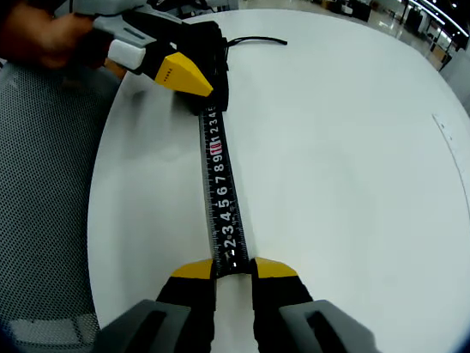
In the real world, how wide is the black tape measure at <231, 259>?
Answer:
2.2 cm
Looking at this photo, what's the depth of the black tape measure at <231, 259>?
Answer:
11.3 cm
